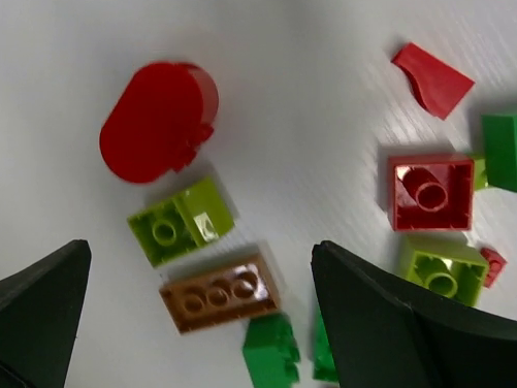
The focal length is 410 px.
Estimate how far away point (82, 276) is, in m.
0.137
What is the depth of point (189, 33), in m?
0.205
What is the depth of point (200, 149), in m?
0.219
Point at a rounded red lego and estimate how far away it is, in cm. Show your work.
Location: (157, 125)
Opposite edges: (119, 98), (198, 146)
Size in the image = √((198 − 119)² + (146 − 98)²) = 92 px
Physical size ≈ 4.4 cm
Distance = focal length × physical size ÷ size in the image = 410 × 4.4 ÷ 92 = 19.6 cm
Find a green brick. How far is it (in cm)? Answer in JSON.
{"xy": [269, 350], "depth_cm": 20.8}
